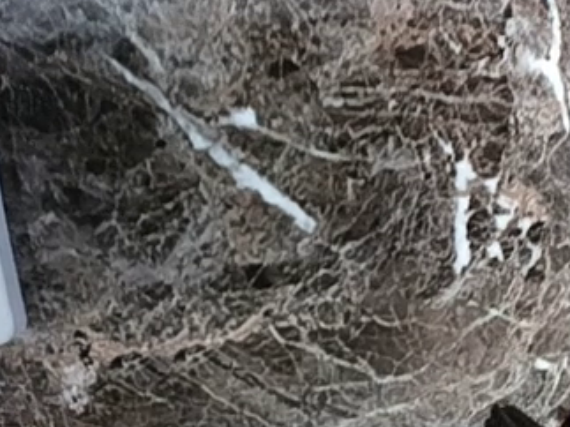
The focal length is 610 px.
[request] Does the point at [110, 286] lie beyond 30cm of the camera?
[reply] nope
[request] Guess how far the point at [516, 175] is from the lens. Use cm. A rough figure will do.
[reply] 21cm
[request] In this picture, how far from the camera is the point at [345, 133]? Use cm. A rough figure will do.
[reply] 20cm
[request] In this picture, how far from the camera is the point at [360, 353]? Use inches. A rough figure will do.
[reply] 8in
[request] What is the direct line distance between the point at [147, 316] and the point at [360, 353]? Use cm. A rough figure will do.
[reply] 7cm
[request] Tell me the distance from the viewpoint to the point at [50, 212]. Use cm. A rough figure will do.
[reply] 18cm
